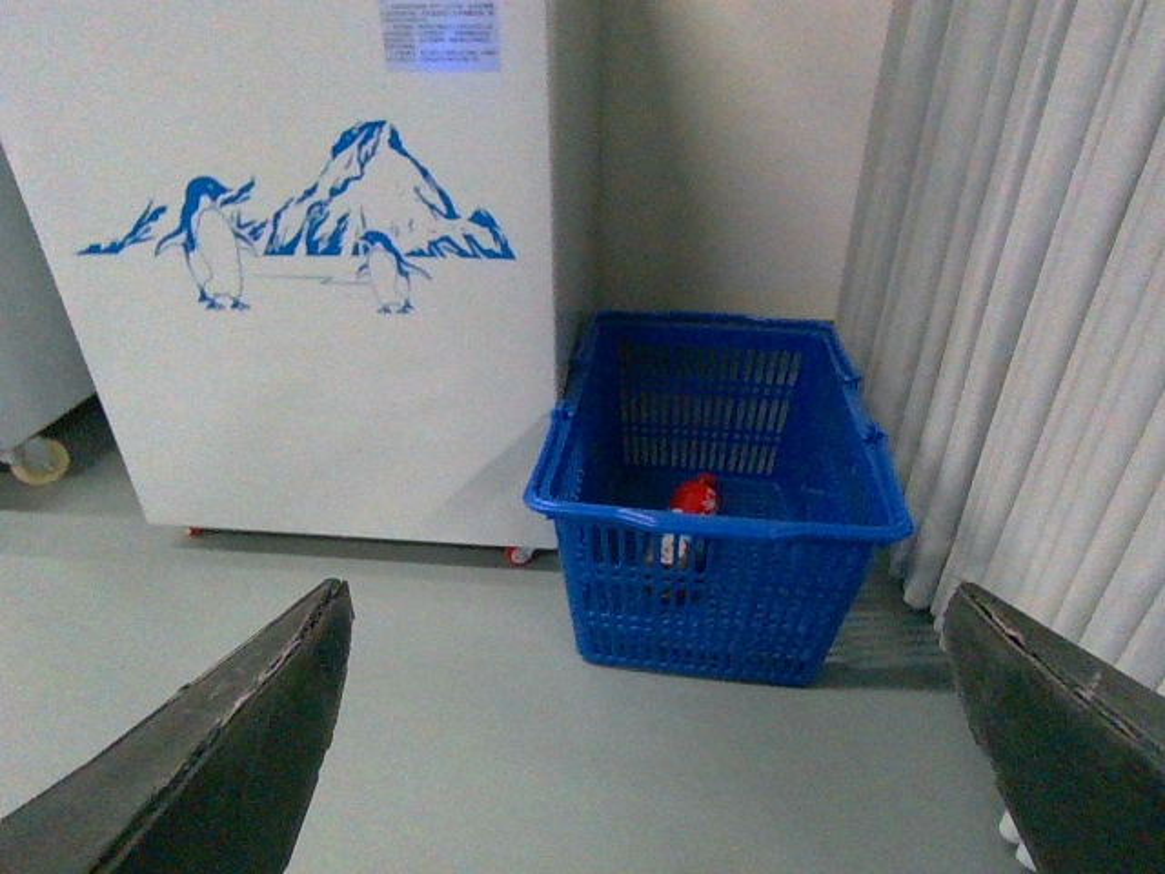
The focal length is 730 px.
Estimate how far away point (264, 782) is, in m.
0.079
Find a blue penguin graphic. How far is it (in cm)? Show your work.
Position in the image: (208, 237)
Endpoints: (166, 235), (254, 250)
Size in the image = √((254 - 166)² + (250 - 235)²) = 89 px
Actual size ≈ 8.6 cm
Distance from the camera = focal length × actual size / size in the image = 730 × 8.6 / 89 = 70.5 cm
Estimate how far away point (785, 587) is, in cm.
68.3
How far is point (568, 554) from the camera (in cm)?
70.4
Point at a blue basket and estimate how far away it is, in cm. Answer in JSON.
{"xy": [678, 396], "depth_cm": 101.5}
